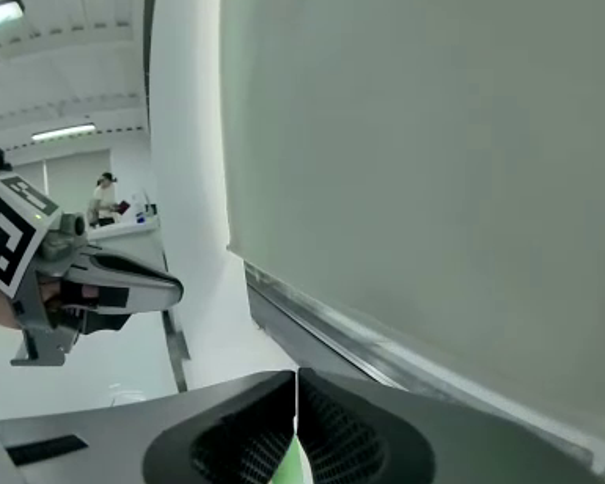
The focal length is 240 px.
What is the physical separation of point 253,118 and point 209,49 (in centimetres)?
32.6

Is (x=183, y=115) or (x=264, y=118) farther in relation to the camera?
(x=183, y=115)

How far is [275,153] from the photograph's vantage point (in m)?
0.370

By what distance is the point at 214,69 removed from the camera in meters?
0.516

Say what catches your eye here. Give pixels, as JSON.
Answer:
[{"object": "bottle", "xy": [288, 480]}]

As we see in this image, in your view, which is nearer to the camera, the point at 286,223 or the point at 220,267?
the point at 286,223

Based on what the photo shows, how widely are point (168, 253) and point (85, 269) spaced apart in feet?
1.456

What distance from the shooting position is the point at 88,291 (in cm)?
14.5

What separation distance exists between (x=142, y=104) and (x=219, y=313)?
435.3cm

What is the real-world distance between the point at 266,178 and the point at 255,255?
17.6 cm

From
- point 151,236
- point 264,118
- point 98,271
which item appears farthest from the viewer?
point 151,236

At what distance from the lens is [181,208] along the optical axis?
551 millimetres

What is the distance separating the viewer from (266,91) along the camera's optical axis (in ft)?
1.163

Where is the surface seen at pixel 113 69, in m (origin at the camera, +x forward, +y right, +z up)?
(2.259, -2.485, 2.339)

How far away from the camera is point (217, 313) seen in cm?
63.6

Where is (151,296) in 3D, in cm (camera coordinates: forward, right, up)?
(17.3, -12.5, -4.4)

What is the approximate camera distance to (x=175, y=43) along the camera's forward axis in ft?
1.509

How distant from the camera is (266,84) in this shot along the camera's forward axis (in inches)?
13.81
